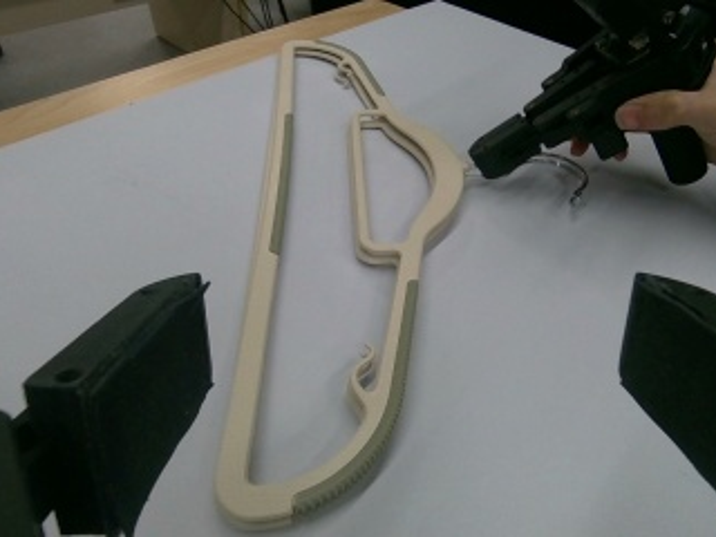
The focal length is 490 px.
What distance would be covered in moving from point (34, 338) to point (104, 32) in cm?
211.6

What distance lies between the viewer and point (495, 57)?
47.3cm

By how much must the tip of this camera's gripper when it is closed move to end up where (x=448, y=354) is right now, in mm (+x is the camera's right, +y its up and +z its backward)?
(32, -34, -120)

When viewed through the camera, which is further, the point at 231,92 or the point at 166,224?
the point at 231,92

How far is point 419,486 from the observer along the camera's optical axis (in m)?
0.189

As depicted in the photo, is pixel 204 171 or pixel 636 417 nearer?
pixel 636 417

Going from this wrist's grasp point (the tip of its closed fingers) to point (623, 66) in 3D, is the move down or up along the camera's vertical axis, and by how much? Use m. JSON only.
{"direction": "up", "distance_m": 0.121}

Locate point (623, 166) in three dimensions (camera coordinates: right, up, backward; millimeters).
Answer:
(195, 75, -352)

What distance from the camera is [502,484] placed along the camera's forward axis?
191 mm

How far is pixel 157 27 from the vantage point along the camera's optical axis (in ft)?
6.154

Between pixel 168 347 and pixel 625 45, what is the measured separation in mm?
301

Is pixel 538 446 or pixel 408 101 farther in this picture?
pixel 408 101

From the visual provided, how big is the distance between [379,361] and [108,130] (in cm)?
27.2

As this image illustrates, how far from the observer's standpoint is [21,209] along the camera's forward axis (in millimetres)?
293

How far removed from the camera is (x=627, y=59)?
266mm

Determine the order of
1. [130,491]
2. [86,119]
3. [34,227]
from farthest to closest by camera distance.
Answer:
[86,119], [34,227], [130,491]

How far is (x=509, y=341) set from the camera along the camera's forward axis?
0.787 ft

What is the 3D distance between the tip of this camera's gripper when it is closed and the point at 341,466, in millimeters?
102

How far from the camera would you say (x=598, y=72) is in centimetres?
28.8

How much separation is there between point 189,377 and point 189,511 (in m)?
0.122

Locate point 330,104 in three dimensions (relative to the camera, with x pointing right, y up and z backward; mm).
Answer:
(-23, 134, -395)

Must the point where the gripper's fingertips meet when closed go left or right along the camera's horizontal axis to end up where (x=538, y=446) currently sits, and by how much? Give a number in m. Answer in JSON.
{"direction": "right", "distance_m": 0.064}

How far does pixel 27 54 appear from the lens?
69.02 inches

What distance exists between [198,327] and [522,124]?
269mm

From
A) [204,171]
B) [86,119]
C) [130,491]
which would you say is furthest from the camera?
[86,119]

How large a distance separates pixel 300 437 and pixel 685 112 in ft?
0.863

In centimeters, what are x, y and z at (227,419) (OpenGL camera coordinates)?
(-5.4, -6.2, -20.1)
